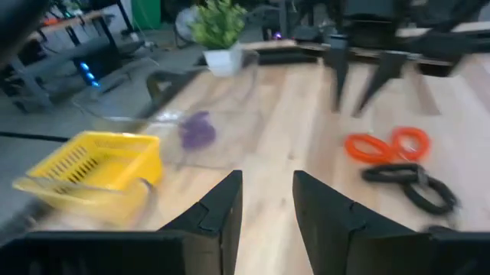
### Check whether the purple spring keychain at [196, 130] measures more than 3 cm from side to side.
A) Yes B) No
A) Yes

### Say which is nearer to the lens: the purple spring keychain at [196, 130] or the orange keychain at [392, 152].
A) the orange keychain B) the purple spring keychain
A) the orange keychain

